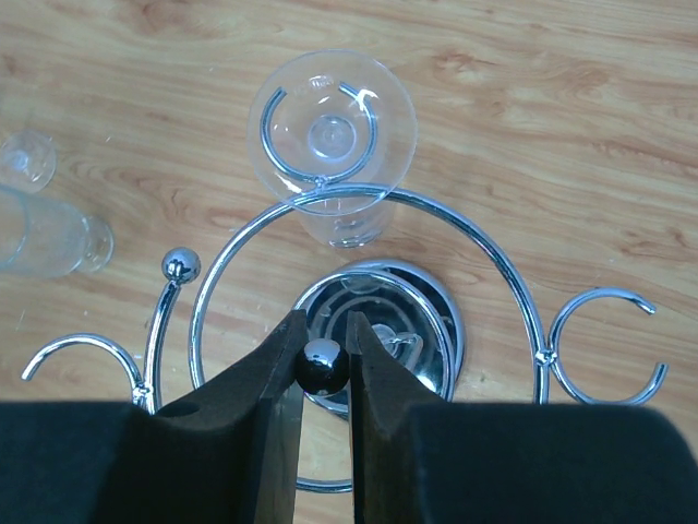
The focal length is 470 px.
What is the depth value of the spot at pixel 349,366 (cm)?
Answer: 10.8 centimeters.
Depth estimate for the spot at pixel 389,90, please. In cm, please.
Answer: 19.0 centimeters.
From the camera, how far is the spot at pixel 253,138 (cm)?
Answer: 18.8 centimeters.
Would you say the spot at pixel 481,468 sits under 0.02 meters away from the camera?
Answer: No.
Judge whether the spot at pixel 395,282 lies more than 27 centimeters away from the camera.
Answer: Yes.
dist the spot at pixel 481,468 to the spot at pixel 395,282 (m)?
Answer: 0.365 meters.
